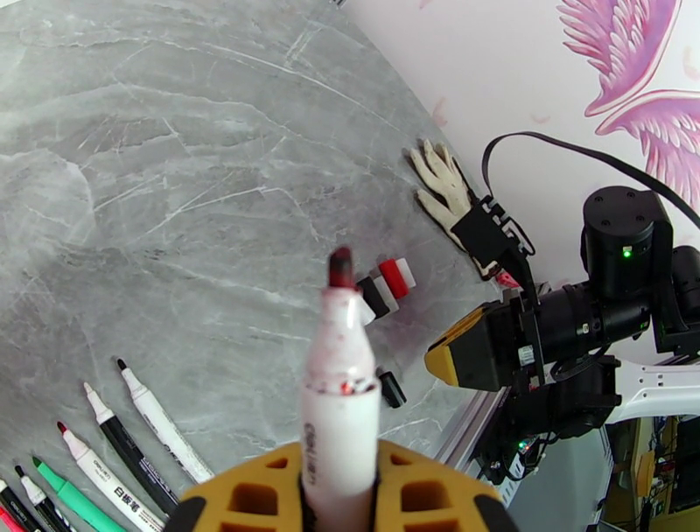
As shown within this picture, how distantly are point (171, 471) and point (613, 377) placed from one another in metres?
0.428

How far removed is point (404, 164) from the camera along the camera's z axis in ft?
1.510

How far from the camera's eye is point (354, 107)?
1.457ft

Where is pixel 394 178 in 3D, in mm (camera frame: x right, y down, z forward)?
(63, -117, 434)

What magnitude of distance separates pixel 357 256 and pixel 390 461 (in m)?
0.282

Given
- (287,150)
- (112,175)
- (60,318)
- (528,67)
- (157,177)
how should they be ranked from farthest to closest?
(528,67), (287,150), (157,177), (112,175), (60,318)

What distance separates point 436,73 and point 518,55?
0.163 meters

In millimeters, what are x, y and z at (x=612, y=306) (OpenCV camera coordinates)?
(205, 23, 217)

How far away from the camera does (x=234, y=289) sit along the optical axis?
0.880ft

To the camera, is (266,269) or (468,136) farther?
(468,136)

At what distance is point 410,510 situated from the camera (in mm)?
70

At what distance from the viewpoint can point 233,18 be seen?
37.6 centimetres

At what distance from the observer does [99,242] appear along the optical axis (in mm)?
215

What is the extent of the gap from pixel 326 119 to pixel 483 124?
1.095ft

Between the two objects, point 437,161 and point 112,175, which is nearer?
point 112,175

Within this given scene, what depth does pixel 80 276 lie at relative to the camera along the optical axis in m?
0.200

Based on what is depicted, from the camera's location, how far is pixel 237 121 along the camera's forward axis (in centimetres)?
32.4
